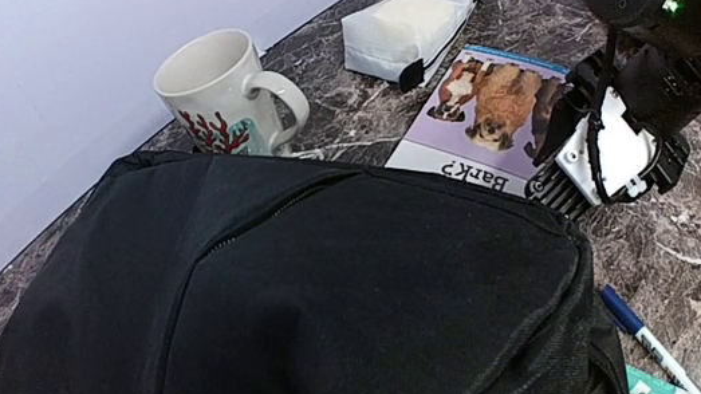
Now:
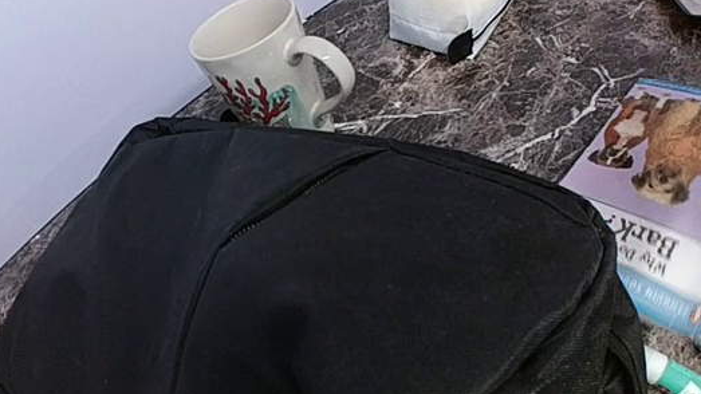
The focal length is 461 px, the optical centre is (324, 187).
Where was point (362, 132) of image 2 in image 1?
[320, 159]
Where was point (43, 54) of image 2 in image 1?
[13, 88]
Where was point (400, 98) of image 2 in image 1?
[354, 127]
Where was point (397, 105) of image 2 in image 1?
[352, 133]
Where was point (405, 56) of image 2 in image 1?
[359, 86]
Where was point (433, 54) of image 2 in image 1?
[386, 83]
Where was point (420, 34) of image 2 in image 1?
[373, 64]
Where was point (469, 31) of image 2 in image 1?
[420, 60]
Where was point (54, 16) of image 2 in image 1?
[24, 51]
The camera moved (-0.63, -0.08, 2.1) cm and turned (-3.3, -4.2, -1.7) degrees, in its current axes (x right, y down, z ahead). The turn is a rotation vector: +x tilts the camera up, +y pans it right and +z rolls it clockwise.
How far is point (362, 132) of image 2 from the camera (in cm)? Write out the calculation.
Match in image 1: (320, 159)
Lens distortion: small
With the camera's turn undone = (320, 159) rotated by (3.3, 4.2, 1.7) degrees = (355, 133)
Disparity in x = 355 - 362 = -7 px, too small to triangulate
Depth ≈ 42.6 cm
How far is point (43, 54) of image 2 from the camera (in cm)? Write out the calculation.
Match in image 1: (13, 88)
Lens distortion: too large to triangulate
Depth ≈ 43.4 cm
